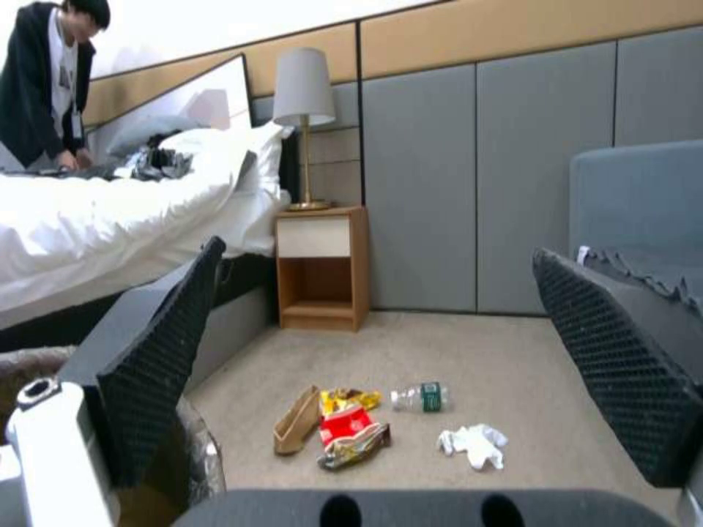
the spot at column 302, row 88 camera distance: 1.5 meters
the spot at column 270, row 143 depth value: 1.7 meters
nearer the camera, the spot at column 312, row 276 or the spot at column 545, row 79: the spot at column 545, row 79
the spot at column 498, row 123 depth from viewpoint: 1.6 meters
